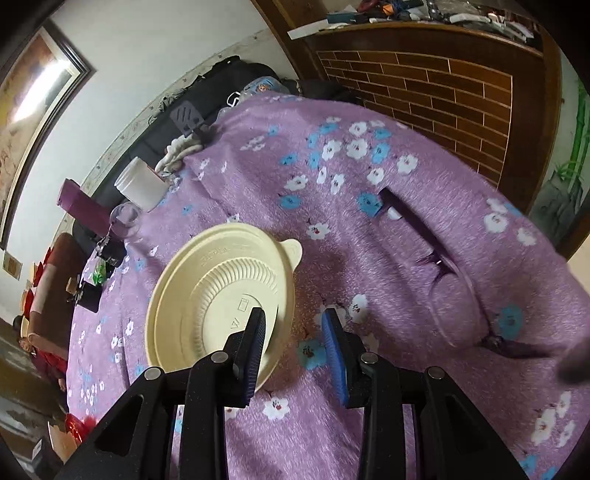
is the spot at (x=269, y=95) closer than 100 cm to the camera
Options: Yes | No
Yes
From the camera, how far is the spot at (x=311, y=422)?
Options: 12.1 cm | 20.0 cm | 7.3 cm
12.1 cm
I'd like the distance from the camera to the spot at (x=465, y=304).
Options: 20.5 cm | 11.3 cm
11.3 cm
Estimate the camera's range to the spot at (x=423, y=138).
Options: 18.7 cm | 26.6 cm
18.7 cm
which is nearer, the spot at (x=276, y=196) or the spot at (x=236, y=244)
Options: the spot at (x=236, y=244) | the spot at (x=276, y=196)
the spot at (x=236, y=244)
depth from camera for the spot at (x=313, y=264)
Options: 17.9 cm | 52.5 cm | 30.7 cm
17.9 cm
So how far is the spot at (x=311, y=422) from the spot at (x=313, y=264)?
Options: 6.0 cm | 11.9 cm | 16.9 cm | 8.4 cm
11.9 cm
Give an estimate of the distance between the spot at (x=465, y=304) and the spot at (x=423, y=138).
Options: 12.4 cm | 17.4 cm | 24.4 cm
17.4 cm
